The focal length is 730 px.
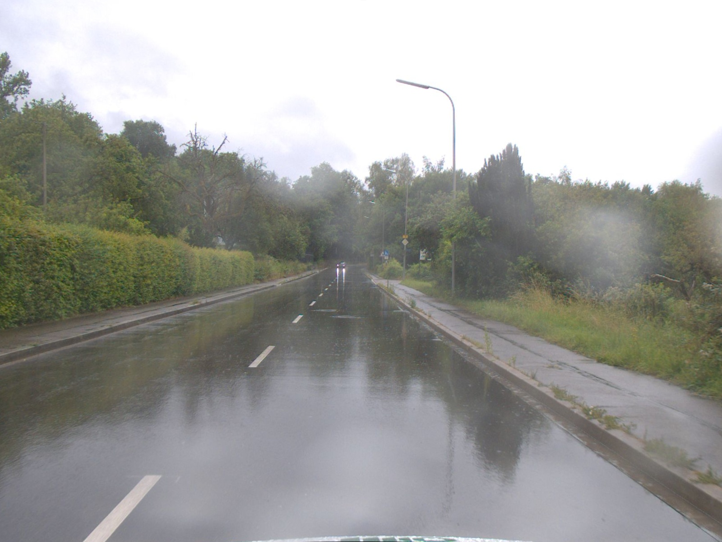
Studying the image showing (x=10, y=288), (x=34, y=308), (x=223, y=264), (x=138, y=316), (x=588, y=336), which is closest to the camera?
(x=588, y=336)

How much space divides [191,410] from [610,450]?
13.5ft

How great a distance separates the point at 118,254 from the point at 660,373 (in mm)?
16665

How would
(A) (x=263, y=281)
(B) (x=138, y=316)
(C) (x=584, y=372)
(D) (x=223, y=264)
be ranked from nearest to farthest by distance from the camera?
(C) (x=584, y=372), (B) (x=138, y=316), (D) (x=223, y=264), (A) (x=263, y=281)

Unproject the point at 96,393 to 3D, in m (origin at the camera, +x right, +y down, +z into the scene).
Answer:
(-7.21, 3.17, 19.91)

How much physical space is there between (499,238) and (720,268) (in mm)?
15755

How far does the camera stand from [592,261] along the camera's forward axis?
2575cm

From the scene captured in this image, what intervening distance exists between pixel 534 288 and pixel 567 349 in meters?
9.88

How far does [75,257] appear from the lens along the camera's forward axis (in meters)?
18.5

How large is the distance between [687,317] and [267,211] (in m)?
65.4

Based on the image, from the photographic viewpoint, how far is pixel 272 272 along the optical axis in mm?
64190

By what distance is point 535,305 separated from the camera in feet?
64.1

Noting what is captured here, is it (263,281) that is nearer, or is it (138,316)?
(138,316)

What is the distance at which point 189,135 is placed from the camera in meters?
59.6

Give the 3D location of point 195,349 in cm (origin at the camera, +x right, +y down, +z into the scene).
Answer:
(-744, 336, 3270)

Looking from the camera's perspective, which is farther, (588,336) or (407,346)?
(407,346)

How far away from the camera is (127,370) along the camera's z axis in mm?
22905

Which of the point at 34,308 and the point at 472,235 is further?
the point at 472,235

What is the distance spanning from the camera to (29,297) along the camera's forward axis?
1574cm

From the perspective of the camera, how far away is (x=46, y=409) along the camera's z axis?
55.1 ft

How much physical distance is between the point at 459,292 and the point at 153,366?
12.4 m

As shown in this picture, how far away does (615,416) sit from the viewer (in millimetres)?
6855

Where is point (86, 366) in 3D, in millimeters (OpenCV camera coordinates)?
(-7251, 2395, 19236)
